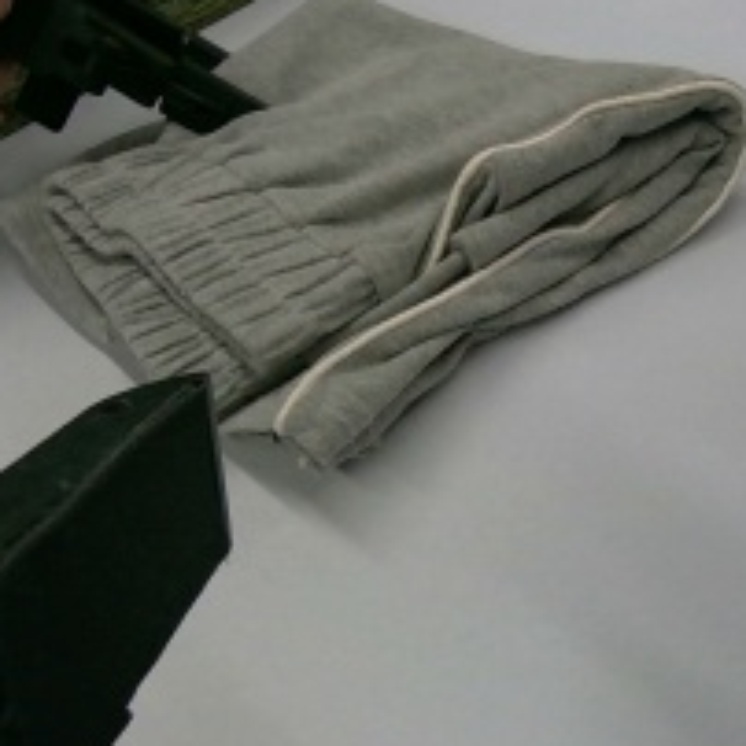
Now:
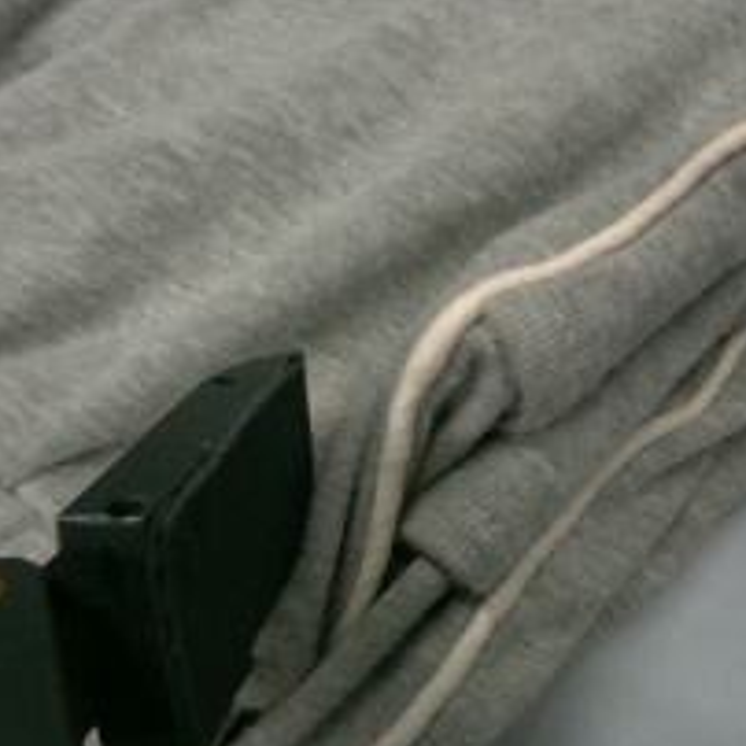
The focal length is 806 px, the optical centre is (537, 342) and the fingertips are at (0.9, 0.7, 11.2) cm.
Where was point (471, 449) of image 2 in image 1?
[481, 215]
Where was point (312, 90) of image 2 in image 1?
[446, 106]
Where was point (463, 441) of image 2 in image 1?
[478, 210]
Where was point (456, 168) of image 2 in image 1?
[498, 132]
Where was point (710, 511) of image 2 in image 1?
[586, 282]
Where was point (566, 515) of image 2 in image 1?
[516, 250]
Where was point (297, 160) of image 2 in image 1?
[435, 130]
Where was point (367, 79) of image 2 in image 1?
[470, 104]
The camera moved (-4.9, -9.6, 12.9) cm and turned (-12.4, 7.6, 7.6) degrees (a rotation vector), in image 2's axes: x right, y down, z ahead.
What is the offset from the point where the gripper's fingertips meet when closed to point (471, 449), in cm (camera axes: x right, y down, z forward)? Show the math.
Match in image 1: (481, 215)
Lens distortion: small
Corrected for the turn = (481, 215) rotated by (12.4, -7.6, -7.6) degrees = (335, 39)
Parallax in y = 39 − 449 = -410 px
Pixels from centre = 39 − 342 = -303 px
Depth = (focal length × move down − pixels from centre × move ahead) ÷ parallax = (806 × (-9.6) − (-303) × 12.9) ÷ (-410) = (-7737.6 − (-3908.7)) ÷ (-410) = -3828.9 ÷ (-410) = 9.3 cm
Right of the camera = (x − centre x) × depth ÷ focal length = (471 − 537) × 9.3 ÷ 806 = -0.8 cm
Down from the camera = (y − centre y) × depth ÷ focal length = (449 − 342) × 9.3 ÷ 806 = 1.2 cm
Offset = (right, down, depth) − fingertips = (-0.8, 1.2, 9.3) − (0.9, 0.7, 11.2) = (-1.7, 0.5, -1.9) cm
Is that point where the fingertips would close? yes
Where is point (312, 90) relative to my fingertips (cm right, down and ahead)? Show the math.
Match in image 1: (446, 106)
Lens distortion: small
Corrected for the turn = (446, 106) rotated by (12.4, -7.6, -7.6) degrees = (274, -85)
Parallax in y = -85 − 90 = -175 px
Pixels from centre = -85 − 342 = -427 px
Depth = (focal length × move down − pixels from centre × move ahead) ÷ parallax = (806 × (-9.6) − (-427) × 12.9) ÷ (-175) = (-7737.6 − (-5508.3)) ÷ (-175) = -2229.3 ÷ (-175) = 12.7 cm
Right of the camera = (x − centre x) × depth ÷ focal length = (312 − 537) × 12.7 ÷ 806 = -3.5 cm
Down from the camera = (y − centre y) × depth ÷ focal length = (90 − 342) × 12.7 ÷ 806 = -4.0 cm
Offset = (right, down, depth) − fingertips = (-3.5, -4.0, 12.7) − (0.9, 0.7, 11.2) = (-4.4, -4.7, 1.5) cm
Is that point where the fingertips would close? no
